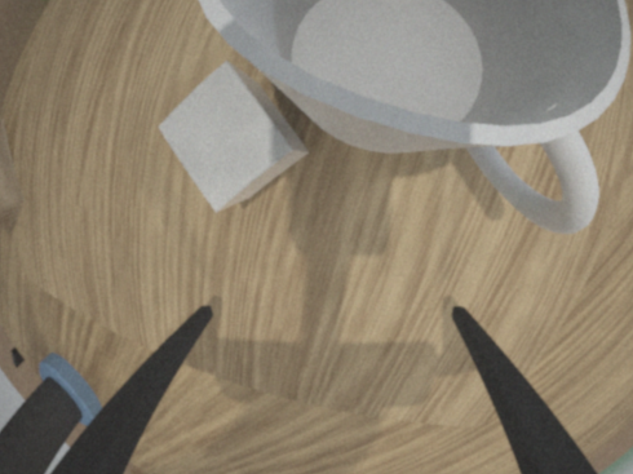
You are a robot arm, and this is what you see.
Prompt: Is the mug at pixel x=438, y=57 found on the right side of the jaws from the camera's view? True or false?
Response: True.

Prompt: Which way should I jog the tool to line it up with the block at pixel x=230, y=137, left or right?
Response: Left.

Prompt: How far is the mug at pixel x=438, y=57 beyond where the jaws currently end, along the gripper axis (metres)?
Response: 0.017 metres.

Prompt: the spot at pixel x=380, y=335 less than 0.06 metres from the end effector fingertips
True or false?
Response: True.

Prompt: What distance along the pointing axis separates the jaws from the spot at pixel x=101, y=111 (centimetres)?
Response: 2.1 centimetres.

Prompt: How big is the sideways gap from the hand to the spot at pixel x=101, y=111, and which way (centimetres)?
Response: 12.7 centimetres to the left.

